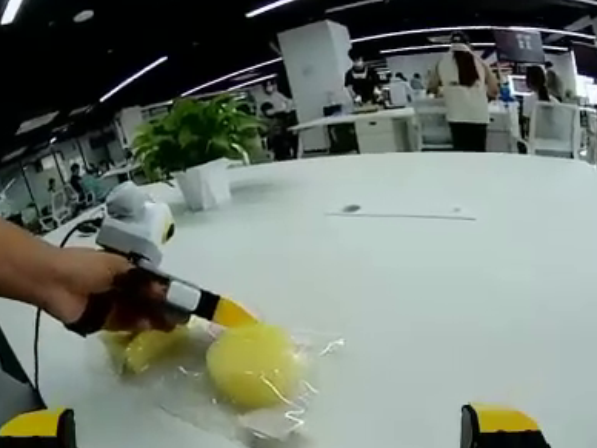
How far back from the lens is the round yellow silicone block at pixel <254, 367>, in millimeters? Approximately 254 millimeters.
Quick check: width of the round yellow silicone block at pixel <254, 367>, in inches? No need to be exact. Approximately 3 inches.
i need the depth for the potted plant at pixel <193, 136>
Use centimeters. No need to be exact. Approximately 71 centimeters.
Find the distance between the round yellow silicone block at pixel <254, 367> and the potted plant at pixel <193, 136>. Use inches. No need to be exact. Approximately 25 inches.
